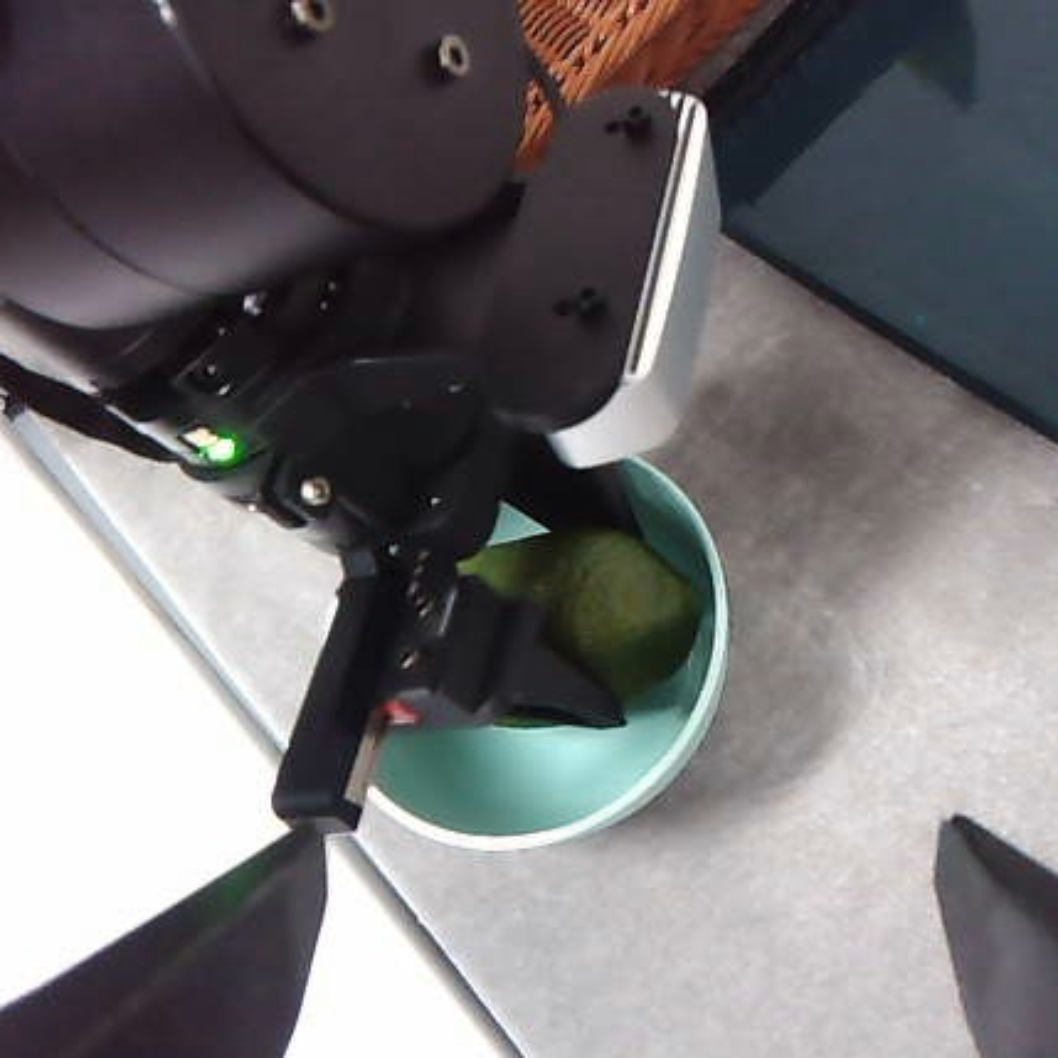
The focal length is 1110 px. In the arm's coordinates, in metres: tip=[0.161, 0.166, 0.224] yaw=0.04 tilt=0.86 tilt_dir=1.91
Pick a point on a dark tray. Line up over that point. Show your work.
Dark tray: pixel (1056, 235)
Going straight down, the gripper lands at: (878, 1010)
Offset right in the image ≈ 0.079 m
Offset up in the image ≈ 0.231 m
Image right, in the arm's axes = (cos(yaw), sin(yaw)) = (cos(0.04), sin(0.04)) = (0.999, 0.040)
Image up, in the arm's axes = (-sin(yaw), cos(yaw)) = (-0.040, 0.999)
Move = offset right · image right + offset up · image up = 0.079 · (0.999, 0.040) + 0.231 · (-0.040, 0.999) = (0.070, 0.234) m
Goal = tip + move = (0.161, 0.166) + (0.070, 0.234) = (0.231, 0.400) m
Distance to move = √(0.070² + 0.234²) = 0.244 m
Already lined up (within 0.02 m)? 0.244 ≥ 0.02, so no
